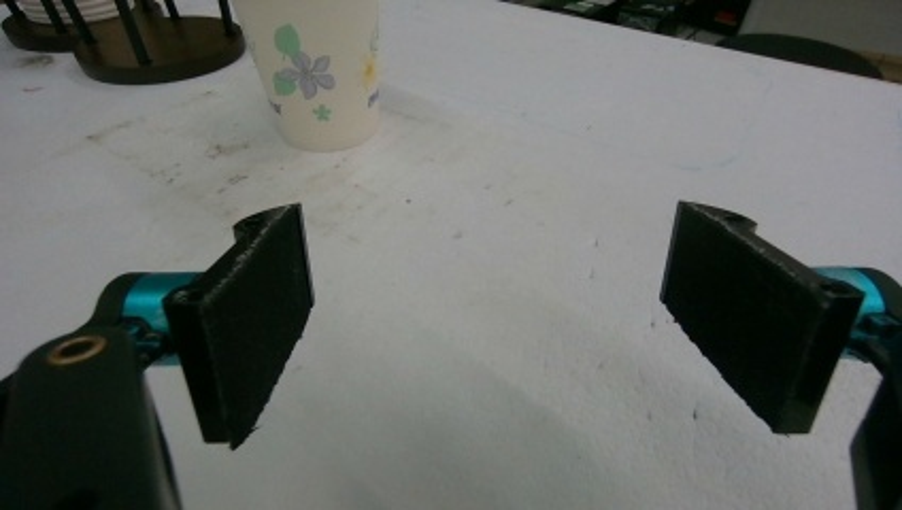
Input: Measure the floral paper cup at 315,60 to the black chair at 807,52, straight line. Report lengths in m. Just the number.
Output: 1.127
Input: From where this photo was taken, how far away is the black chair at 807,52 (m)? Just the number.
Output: 0.934
